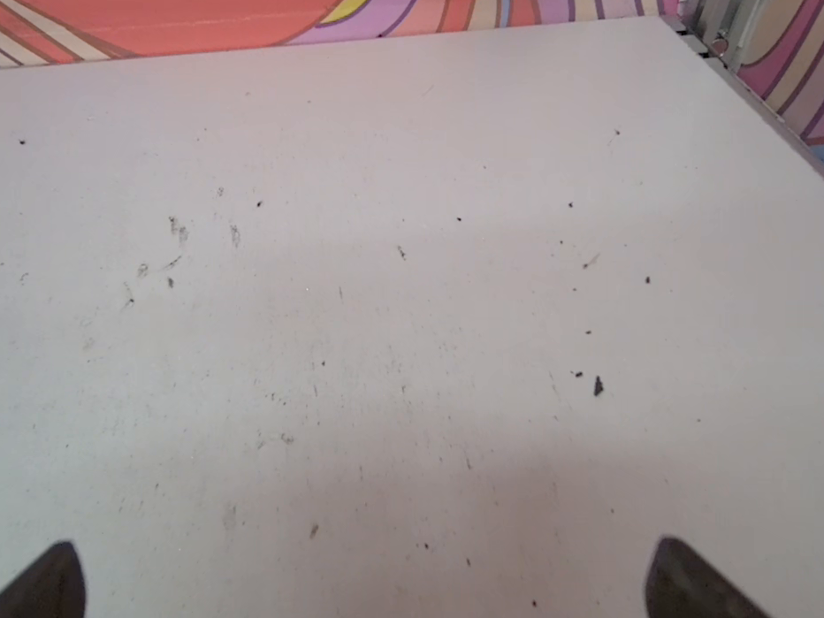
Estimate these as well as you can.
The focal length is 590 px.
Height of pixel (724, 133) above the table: 0 mm
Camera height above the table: 183 mm
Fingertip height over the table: 82 mm
